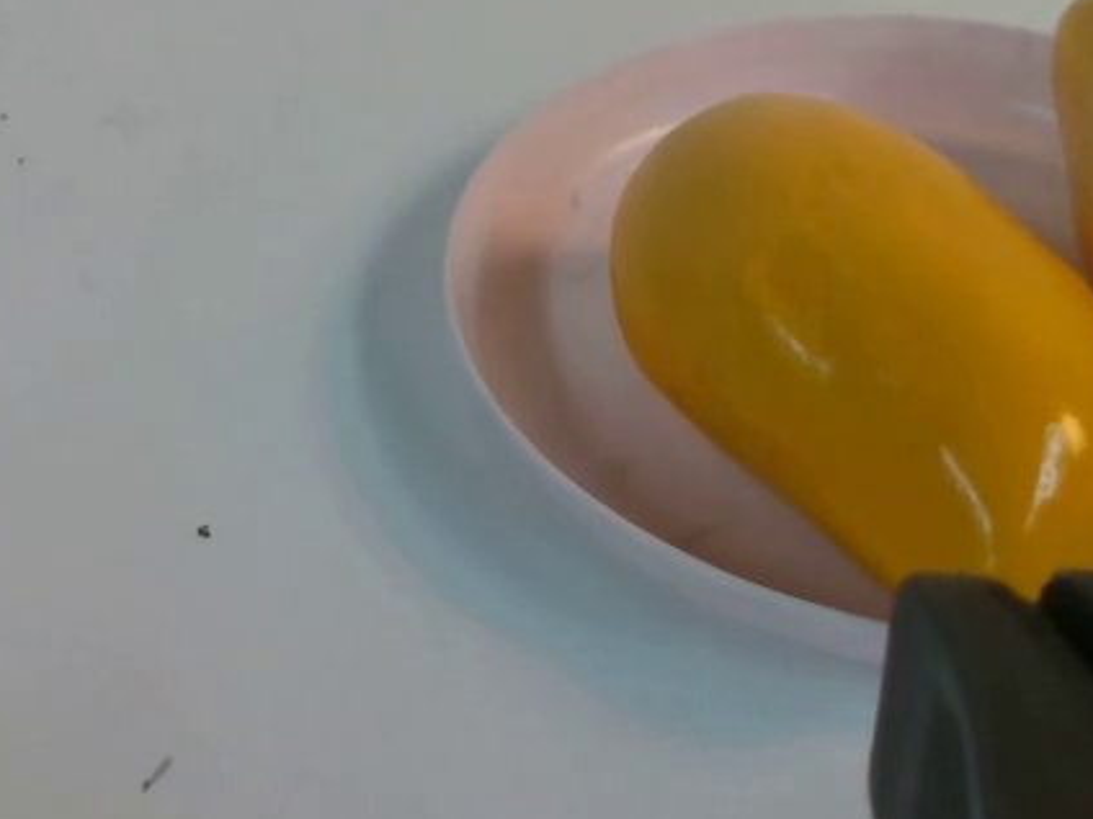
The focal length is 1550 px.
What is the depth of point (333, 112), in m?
0.392
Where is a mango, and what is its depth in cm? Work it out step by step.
Location: (854, 320)
Edge pixels: (776, 489), (1009, 213)
Apparent size = sqrt((1009 - 776)^2 + (489 - 213)^2) = 361 px
Real size: about 6.1 cm
Depth = focal length * real size / apparent size = 1550 * 6.1 / 361 = 26.2 cm
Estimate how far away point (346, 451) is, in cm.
30.3
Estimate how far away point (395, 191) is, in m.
0.365
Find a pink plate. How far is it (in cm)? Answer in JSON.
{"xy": [656, 488], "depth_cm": 29.1}
